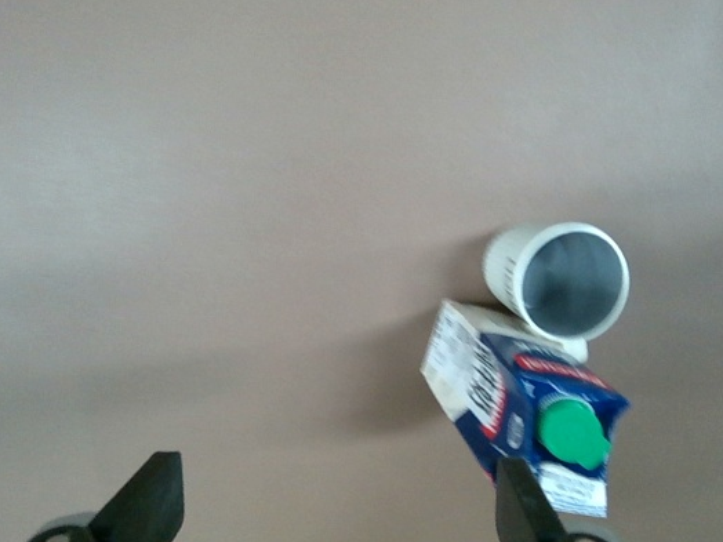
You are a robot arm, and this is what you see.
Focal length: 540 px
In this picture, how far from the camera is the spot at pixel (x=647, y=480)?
50.1 centimeters
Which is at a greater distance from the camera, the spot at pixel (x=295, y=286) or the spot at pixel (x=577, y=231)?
the spot at pixel (x=295, y=286)
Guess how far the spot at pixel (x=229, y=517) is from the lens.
49.0 centimeters
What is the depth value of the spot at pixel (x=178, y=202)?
44.8 centimeters
